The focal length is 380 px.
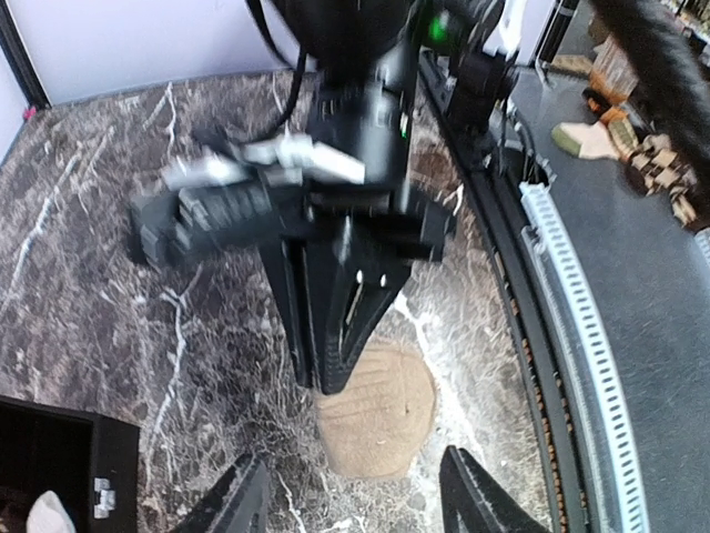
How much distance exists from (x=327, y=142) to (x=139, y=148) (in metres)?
0.41

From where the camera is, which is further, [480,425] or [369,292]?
[480,425]

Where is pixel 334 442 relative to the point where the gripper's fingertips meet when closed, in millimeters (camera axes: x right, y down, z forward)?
(-9, 43, 105)

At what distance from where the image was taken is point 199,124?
0.48m

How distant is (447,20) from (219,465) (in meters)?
0.36

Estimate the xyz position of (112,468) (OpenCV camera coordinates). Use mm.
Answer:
(-179, 153, 227)

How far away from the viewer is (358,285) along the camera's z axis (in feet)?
0.65

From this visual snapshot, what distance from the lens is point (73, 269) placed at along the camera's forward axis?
14.16 inches

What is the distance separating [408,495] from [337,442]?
0.470 feet

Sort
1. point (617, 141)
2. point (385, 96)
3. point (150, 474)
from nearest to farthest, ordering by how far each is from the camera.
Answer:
point (385, 96) → point (150, 474) → point (617, 141)

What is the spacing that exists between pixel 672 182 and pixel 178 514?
84.5 cm

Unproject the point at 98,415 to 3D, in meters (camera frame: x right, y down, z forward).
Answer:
(-0.181, 0.108, 0.224)

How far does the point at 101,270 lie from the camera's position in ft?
1.19

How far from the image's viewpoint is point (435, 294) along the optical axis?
0.38m

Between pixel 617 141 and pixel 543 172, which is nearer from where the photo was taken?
pixel 543 172

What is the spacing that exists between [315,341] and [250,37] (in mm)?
597

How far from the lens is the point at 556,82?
626mm

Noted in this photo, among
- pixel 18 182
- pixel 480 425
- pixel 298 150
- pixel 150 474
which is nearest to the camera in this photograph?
pixel 298 150

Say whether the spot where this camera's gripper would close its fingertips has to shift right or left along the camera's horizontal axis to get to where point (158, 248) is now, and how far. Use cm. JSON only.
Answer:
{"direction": "left", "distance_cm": 5.8}

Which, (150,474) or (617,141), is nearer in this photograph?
(150,474)

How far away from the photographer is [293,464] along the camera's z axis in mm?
291

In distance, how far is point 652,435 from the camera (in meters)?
0.30

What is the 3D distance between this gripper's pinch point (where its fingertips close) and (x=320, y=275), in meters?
0.09

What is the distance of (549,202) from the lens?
457 mm

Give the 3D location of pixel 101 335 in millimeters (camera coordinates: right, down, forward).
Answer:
(-247, 68, 327)

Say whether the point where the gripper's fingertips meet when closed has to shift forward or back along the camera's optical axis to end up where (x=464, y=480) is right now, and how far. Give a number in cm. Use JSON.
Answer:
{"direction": "back", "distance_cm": 1.9}

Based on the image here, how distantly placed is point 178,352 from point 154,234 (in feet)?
0.87
